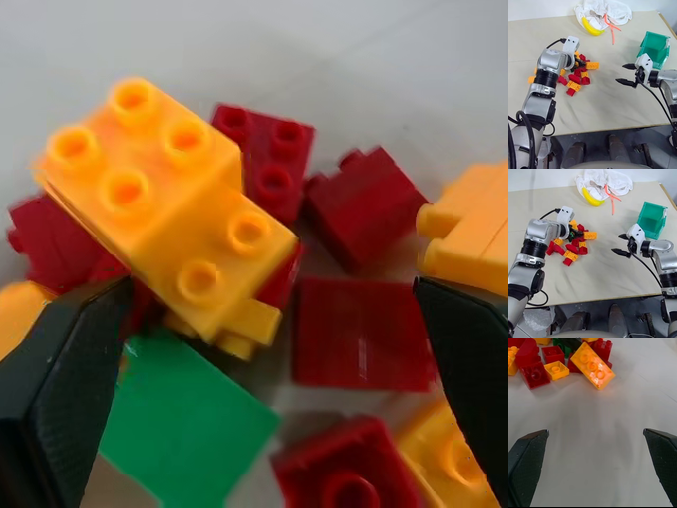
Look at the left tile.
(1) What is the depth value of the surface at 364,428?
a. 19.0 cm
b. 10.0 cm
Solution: b. 10.0 cm
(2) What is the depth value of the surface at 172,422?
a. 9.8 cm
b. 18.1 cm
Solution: a. 9.8 cm
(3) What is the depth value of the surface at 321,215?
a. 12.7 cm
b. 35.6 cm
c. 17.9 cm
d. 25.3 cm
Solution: a. 12.7 cm
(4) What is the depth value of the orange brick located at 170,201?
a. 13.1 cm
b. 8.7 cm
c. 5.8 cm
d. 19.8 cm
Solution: b. 8.7 cm
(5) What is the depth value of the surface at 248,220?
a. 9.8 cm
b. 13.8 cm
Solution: a. 9.8 cm
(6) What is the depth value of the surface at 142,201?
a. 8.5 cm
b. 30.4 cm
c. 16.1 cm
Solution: a. 8.5 cm
